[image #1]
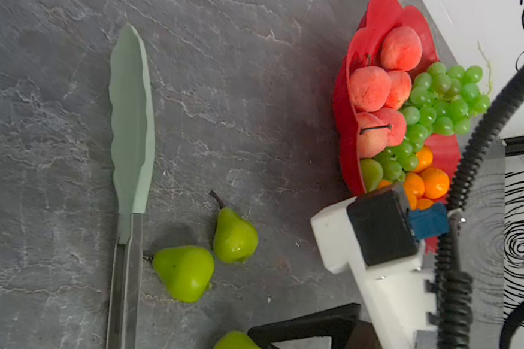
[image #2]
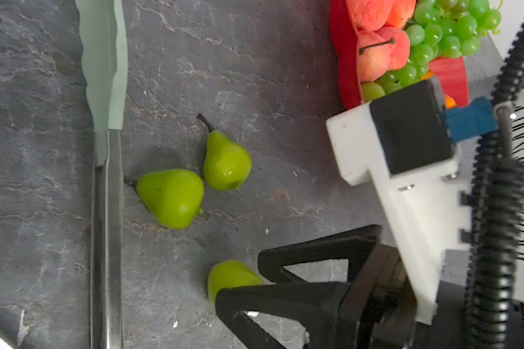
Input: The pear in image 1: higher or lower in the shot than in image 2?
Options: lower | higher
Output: lower
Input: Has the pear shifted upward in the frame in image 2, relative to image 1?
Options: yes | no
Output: yes
